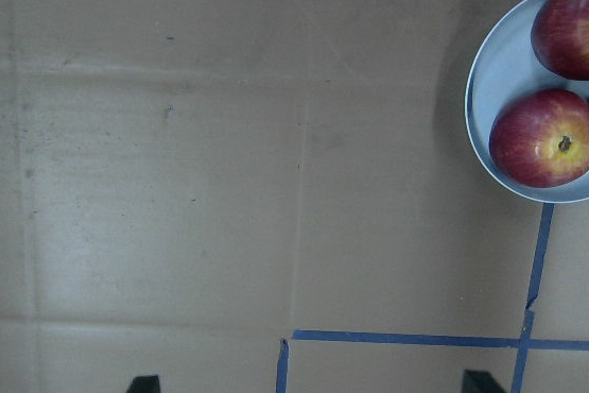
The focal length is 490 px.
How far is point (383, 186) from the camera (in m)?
0.45
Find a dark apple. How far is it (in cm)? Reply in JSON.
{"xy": [547, 133], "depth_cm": 37.4}
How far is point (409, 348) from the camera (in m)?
0.48
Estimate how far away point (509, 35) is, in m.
0.42
